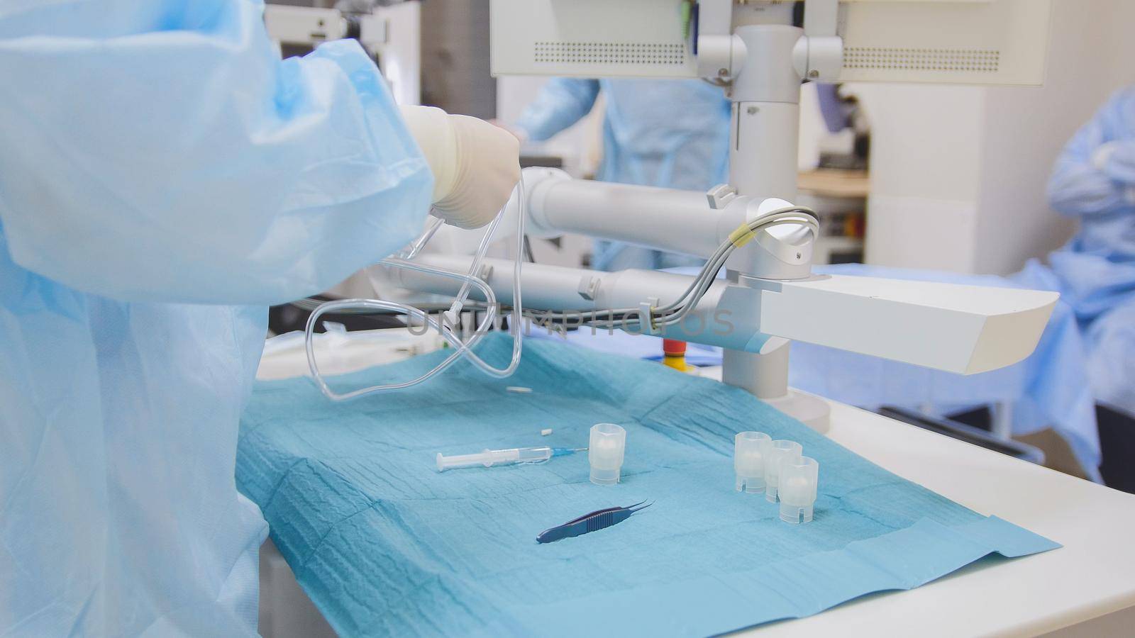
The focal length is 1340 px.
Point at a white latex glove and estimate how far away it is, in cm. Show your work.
Position in the image: (465, 164)
Opposite edges: (428, 107), (496, 213)
Size in pixels = sqrt((496 - 428)^2 + (213 - 107)^2) = 126 px
Physical size: about 9.2 cm
Distance from the camera = focal length * physical size / size in pixels = 1340 * 9.2 / 126 = 97.8 cm
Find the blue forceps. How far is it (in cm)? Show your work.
Position in the image: (590, 522)
Opposite edges: (536, 539), (652, 503)
Size in pixels = sqrt((652 - 536)^2 + (539 - 503)^2) = 121 px
Physical size: about 8.8 cm
Distance from the camera = focal length * physical size / size in pixels = 1340 * 8.8 / 121 = 97.5 cm
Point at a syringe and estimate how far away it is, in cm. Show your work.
Position in the image: (503, 456)
Opposite edges: (437, 463), (586, 449)
Size in pixels = sqrt((586 - 437)^2 + (463 - 449)^2) = 150 px
Physical size: about 12.1 cm
Distance from the camera = focal length * physical size / size in pixels = 1340 * 12.1 / 150 = 108.1 cm
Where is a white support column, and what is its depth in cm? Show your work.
Position in the image: (766, 178)
Opposite edges: (763, 25), (777, 407)
Size in pixels = sqrt((777 - 763)^2 + (407 - 25)^2) = 382 px
Physical size: about 34.5 cm
Distance from the camera = focal length * physical size / size in pixels = 1340 * 34.5 / 382 = 121.0 cm
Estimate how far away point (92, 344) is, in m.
0.89
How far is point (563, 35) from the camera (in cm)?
123.2
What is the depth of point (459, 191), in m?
0.99
